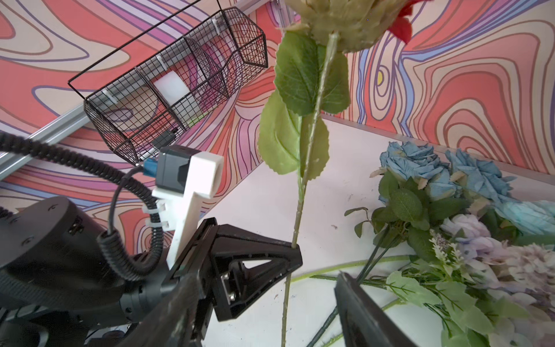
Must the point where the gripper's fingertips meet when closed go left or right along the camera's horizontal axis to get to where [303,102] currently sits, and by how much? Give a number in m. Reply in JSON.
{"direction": "right", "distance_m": 0.025}

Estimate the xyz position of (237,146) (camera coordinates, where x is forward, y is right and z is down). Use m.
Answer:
(0.668, -0.101, -0.085)

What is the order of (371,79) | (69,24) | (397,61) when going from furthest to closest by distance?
(371,79)
(397,61)
(69,24)

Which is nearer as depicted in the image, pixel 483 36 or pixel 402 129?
pixel 483 36

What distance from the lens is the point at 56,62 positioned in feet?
1.21

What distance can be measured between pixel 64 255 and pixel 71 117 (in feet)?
1.31

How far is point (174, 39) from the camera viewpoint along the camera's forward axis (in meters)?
0.46

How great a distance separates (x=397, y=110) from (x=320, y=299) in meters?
0.47

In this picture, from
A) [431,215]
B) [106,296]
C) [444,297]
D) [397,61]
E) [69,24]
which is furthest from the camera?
[397,61]

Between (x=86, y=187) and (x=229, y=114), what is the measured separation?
0.40 meters

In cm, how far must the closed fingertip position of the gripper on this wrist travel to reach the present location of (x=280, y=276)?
9.6

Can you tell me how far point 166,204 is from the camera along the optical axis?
0.508 feet

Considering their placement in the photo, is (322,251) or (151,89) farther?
(151,89)

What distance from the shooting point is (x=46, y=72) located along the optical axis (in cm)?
36.8

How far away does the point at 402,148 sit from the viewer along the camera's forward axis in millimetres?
353

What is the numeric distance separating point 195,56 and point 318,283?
1.814ft

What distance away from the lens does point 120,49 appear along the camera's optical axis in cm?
41.3

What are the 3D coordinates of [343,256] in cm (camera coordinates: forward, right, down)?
(38.3, 15.3, 15.5)

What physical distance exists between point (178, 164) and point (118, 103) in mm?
403

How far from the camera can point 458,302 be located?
0.22m

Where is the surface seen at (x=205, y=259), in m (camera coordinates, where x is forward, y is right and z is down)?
(0.152, -0.048, 0.063)

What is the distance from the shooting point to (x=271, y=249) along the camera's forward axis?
17.4cm

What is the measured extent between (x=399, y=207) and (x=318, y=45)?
0.864 ft

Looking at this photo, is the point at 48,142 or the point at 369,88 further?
the point at 369,88

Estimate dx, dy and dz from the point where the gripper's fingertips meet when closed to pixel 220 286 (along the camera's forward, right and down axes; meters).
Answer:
(0.069, -0.037, 0.039)

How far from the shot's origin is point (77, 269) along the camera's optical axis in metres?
0.14

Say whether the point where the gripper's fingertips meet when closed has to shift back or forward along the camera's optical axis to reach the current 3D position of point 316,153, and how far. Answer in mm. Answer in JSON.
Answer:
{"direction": "forward", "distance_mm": 55}
